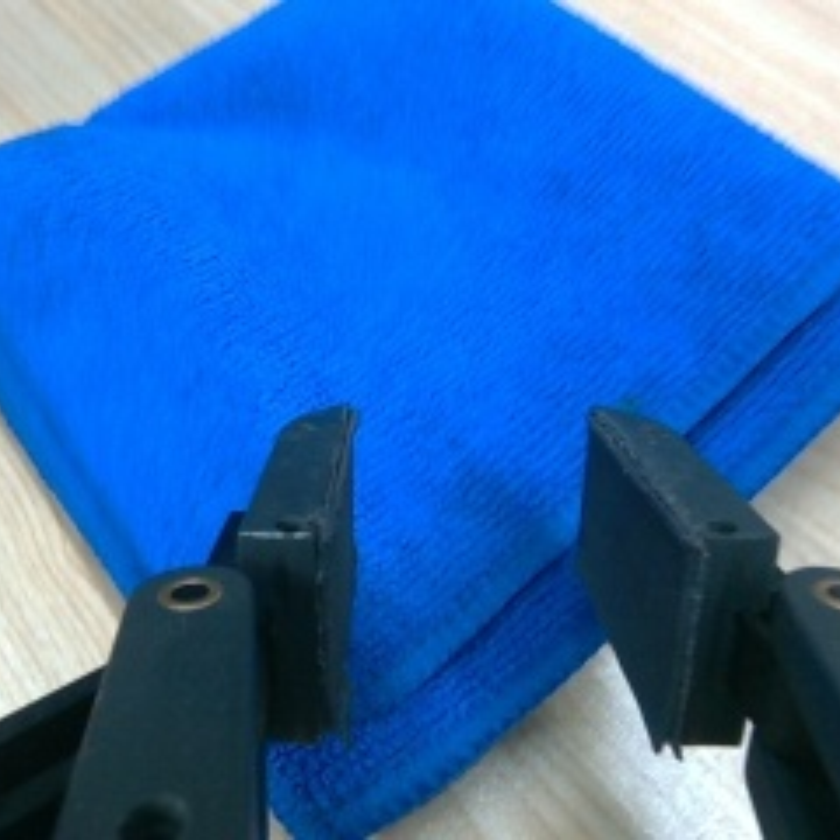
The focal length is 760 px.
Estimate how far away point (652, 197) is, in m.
0.145
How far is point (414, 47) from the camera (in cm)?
16.7
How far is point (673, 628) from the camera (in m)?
0.072
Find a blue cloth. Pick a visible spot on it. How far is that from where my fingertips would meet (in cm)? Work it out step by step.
Where the fingertips would meet: pixel (464, 463), depth: about 11.2 cm
Blue cloth: pixel (414, 215), depth: about 15.3 cm
Ahead = object depth - fingertip depth = 15.3 - 11.2 = 4.1 cm
Right of the fingertips: about -0.7 cm
Down from the fingertips: about -4.7 cm
Straight-line distance = sqrt(ahead^2 + right^2 + down^2) = sqrt(4.1^2 + (-0.7)^2 + (-4.7)^2) = 6.3 cm
